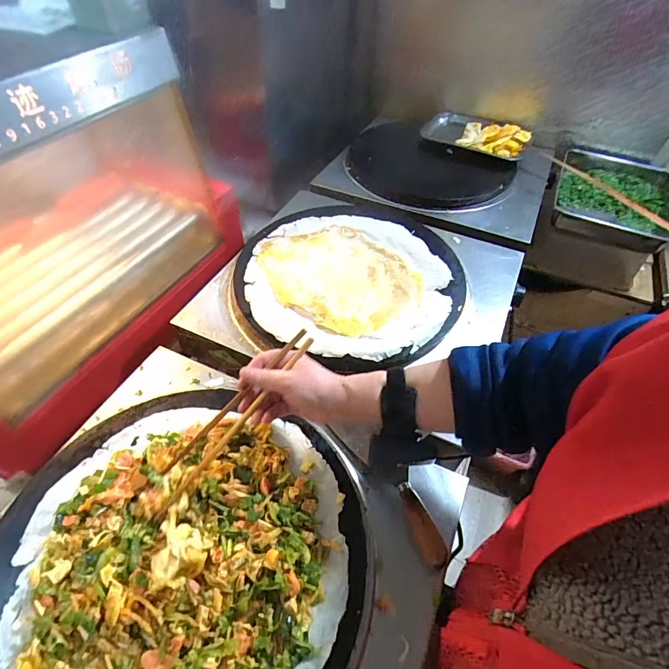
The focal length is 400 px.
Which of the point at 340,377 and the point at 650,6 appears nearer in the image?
the point at 340,377

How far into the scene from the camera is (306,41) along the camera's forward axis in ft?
2.697

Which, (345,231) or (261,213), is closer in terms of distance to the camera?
(345,231)

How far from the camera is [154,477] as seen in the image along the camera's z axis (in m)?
0.440

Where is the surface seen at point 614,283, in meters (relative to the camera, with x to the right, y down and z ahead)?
(0.632, -0.115, 0.901)

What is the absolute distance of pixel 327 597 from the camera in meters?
0.395

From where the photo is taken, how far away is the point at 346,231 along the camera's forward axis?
75.0 cm

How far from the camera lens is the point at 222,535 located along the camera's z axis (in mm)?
414

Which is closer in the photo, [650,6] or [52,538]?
[52,538]

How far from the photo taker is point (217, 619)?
1.216 ft

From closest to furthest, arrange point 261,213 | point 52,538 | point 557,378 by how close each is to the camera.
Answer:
1. point 557,378
2. point 52,538
3. point 261,213

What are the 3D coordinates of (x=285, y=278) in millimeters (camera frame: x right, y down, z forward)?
(-81, -94, 664)

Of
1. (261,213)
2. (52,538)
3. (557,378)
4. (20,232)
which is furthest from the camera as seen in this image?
(261,213)

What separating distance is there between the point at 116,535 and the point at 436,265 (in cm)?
59.0

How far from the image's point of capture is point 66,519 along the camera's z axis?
42.6 centimetres

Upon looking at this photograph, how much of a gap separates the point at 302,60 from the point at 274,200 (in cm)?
33.6

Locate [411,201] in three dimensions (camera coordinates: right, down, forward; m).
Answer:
(0.166, -0.285, 0.858)

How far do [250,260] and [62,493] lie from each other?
420mm

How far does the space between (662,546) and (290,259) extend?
610mm

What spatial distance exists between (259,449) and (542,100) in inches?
40.13

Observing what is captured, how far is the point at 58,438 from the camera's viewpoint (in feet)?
1.829

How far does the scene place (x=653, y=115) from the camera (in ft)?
2.856

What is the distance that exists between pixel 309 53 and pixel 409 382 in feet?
2.715
